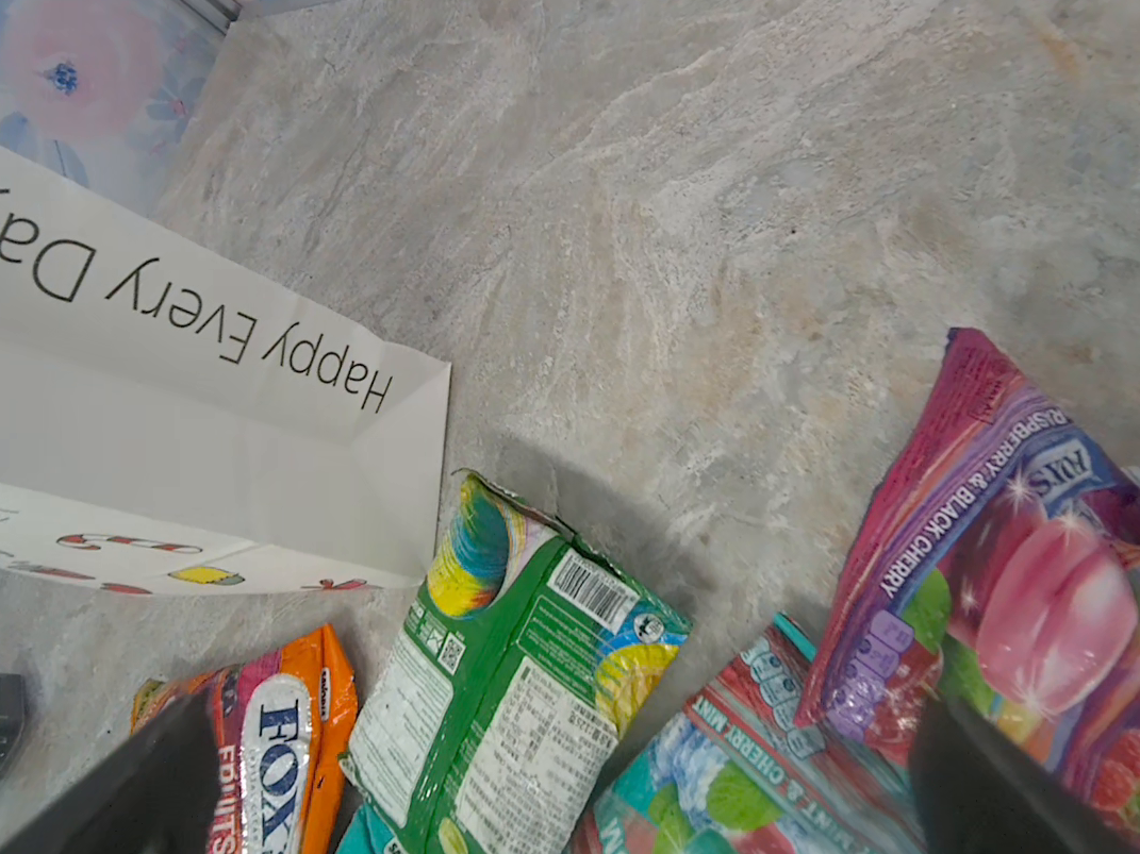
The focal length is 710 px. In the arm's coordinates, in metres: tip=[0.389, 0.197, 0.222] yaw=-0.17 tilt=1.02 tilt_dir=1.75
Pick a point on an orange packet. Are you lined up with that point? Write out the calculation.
Orange packet: at (285, 703)
Spot straight below the gripper: (823, 715)
Error right in the image ~ -0.269 m
Error up in the image ~ 0.008 m
Image right, in the arm's axes = (cos(yaw), sin(yaw)) = (cos(-0.17), sin(-0.17)) = (0.986, -0.169)
Image up, in the arm's axes = (-sin(yaw), cos(yaw)) = (0.169, 0.986)
Move = error right * image right + error up * image up = -0.269 * (0.986, -0.169) + 0.008 * (0.169, 0.986) = (-0.264, 0.053) m
Goal = tip + move = (0.389, 0.197) + (-0.264, 0.053) = (0.125, 0.250) m
Length of the move = sqrt((-0.264)**2 + 0.053**2) = 0.269 m
Lined up (within 0.02 m)? 0.269 >= 0.02, so no
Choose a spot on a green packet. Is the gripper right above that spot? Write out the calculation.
Green packet: at (533, 654)
Spot straight below the gripper: (823, 715)
Error right in the image ~ -0.110 m
Error up in the image ~ 0.022 m
Image right, in the arm's axes = (cos(yaw), sin(yaw)) = (cos(-0.17), sin(-0.17)) = (0.986, -0.169)
Image up, in the arm's axes = (-sin(yaw), cos(yaw)) = (0.169, 0.986)
Move = error right * image right + error up * image up = -0.110 * (0.986, -0.169) + 0.022 * (0.169, 0.986) = (-0.105, 0.040) m
Goal = tip + move = (0.389, 0.197) + (-0.105, 0.040) = (0.284, 0.237) m
Length of the move = sqrt((-0.105)**2 + 0.040**2) = 0.112 m
Lined up (within 0.02 m)? 0.112 >= 0.02, so no
